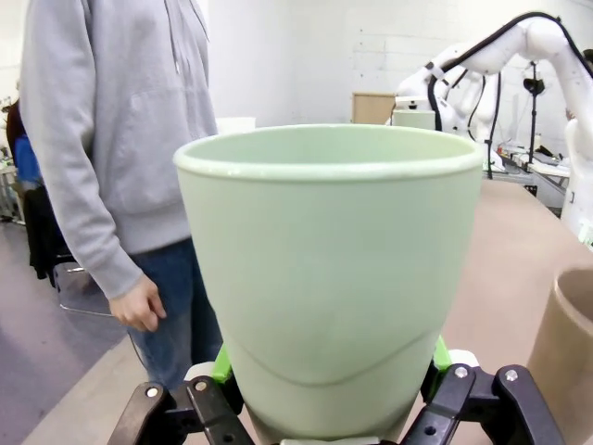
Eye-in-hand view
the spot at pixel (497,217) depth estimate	67.2cm.
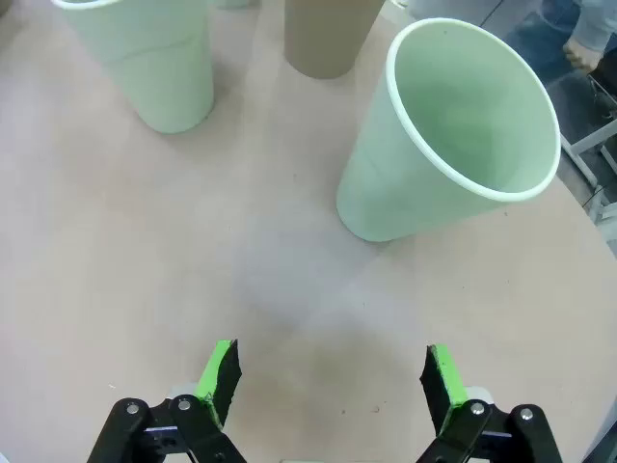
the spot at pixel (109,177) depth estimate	24.9cm.
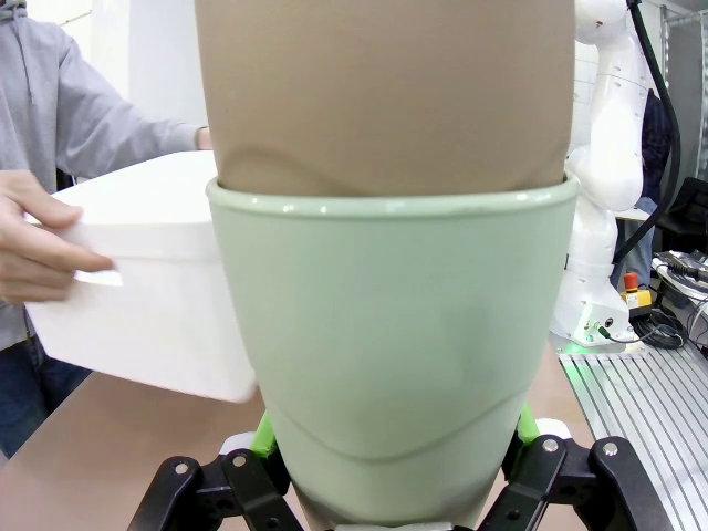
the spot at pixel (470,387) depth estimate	6.9cm.
